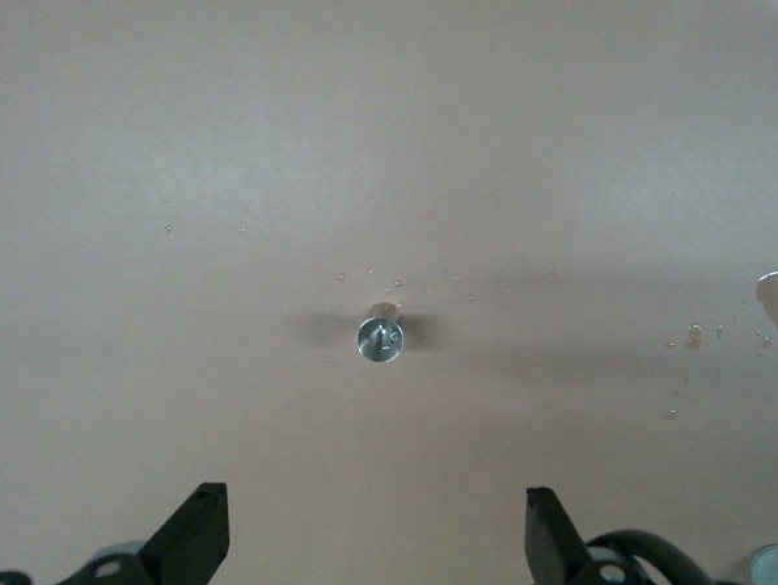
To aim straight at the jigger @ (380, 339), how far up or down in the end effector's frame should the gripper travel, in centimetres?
1.2 up
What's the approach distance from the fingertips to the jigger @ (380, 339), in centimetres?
36.1
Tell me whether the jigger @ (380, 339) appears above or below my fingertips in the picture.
above
